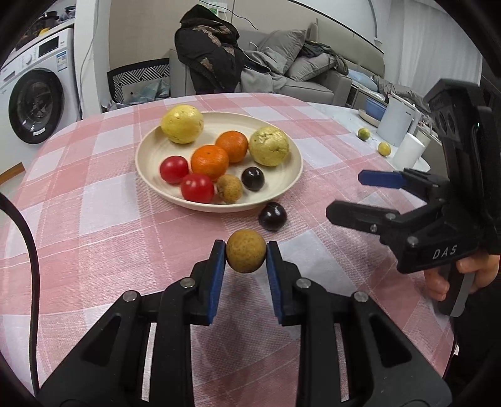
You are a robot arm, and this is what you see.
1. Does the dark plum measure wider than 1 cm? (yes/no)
yes
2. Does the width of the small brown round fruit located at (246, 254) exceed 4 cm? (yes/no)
no
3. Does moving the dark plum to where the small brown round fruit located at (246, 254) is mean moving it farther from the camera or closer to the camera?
closer
